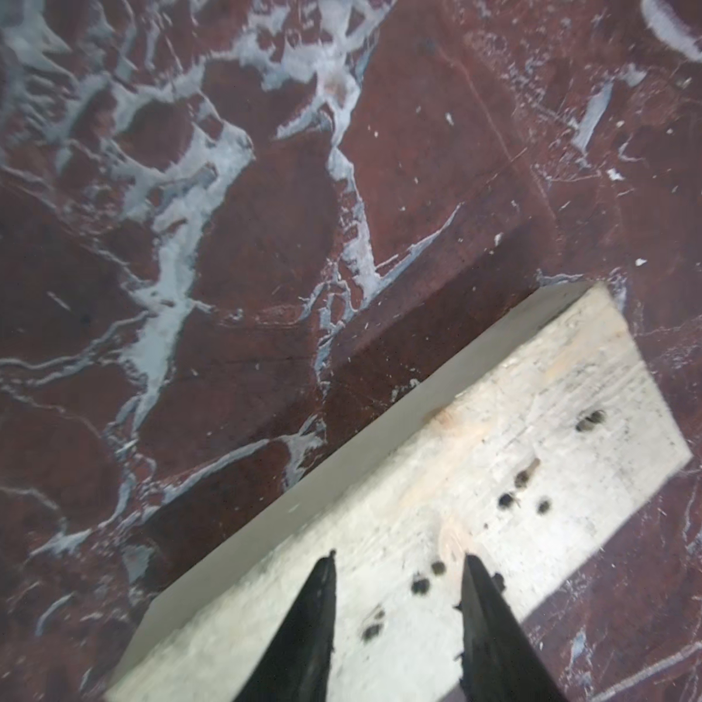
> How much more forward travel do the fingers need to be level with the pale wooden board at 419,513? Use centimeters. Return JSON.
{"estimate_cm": 3.3}
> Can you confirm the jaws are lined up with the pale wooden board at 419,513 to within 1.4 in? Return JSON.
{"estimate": true}
